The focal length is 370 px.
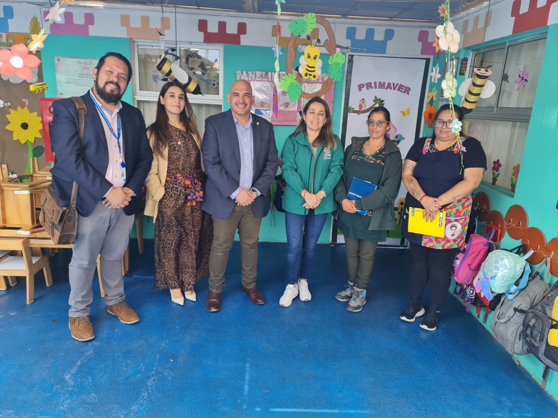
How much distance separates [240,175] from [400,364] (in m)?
1.63

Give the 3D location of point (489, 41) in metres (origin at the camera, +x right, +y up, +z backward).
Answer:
(1.69, 1.35, -2.97)

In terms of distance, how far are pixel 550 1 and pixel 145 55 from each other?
3.44 m

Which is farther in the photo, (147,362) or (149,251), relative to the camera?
(149,251)

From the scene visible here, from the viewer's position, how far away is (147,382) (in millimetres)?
2055

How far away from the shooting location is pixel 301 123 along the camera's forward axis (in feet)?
9.28

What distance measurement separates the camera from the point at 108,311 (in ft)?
8.82

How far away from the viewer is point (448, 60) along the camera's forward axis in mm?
1722

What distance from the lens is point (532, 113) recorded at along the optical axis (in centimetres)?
245

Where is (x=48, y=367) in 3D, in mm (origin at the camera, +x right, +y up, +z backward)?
(-1325, -910, -2127)

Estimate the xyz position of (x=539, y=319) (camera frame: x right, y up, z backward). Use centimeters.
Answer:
(143, -61, -203)

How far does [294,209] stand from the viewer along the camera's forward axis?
279 cm

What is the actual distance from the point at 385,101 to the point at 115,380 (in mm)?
3538

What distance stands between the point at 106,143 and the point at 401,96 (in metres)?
3.08

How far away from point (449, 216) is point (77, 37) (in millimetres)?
3765

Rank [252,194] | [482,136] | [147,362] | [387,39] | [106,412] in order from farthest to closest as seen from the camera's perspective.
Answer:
[387,39], [482,136], [252,194], [147,362], [106,412]

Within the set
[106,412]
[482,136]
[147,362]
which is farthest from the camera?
[482,136]

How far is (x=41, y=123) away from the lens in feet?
12.5

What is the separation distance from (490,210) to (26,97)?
4425mm

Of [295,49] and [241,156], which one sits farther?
[295,49]

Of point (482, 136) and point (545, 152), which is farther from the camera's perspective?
point (482, 136)

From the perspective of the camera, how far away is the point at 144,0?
11.2 ft

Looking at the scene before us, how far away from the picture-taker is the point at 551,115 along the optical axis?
7.47 feet
